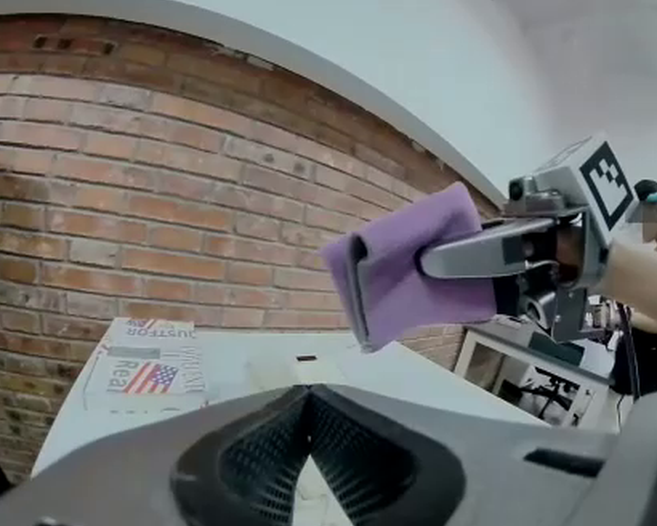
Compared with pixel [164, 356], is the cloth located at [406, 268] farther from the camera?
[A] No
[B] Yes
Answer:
[A]
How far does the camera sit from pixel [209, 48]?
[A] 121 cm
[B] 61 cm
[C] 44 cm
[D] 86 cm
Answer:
[C]
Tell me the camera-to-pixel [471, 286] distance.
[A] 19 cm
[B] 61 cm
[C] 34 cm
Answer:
[A]
